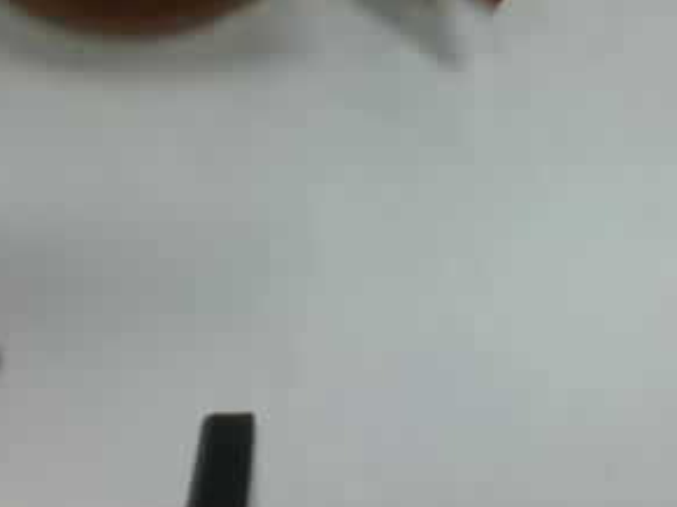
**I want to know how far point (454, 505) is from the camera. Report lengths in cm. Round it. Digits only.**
47

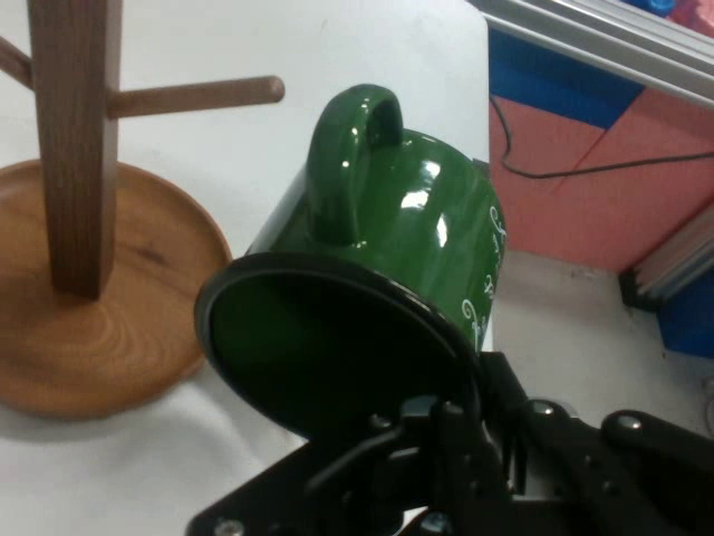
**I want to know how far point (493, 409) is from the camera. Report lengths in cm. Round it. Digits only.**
15

